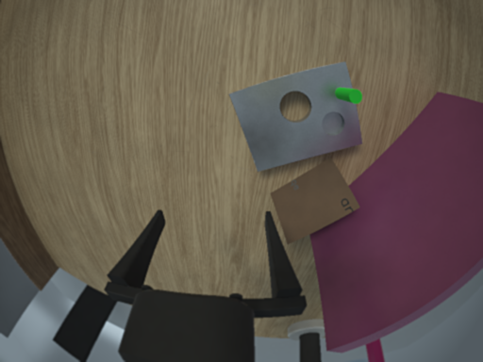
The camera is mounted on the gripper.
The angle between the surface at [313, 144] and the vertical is 90°.
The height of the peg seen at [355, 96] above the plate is 1 inch.
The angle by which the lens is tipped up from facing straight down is 29°.
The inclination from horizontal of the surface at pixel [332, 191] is 59°.
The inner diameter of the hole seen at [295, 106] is 1 inch.
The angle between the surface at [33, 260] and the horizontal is 90°.
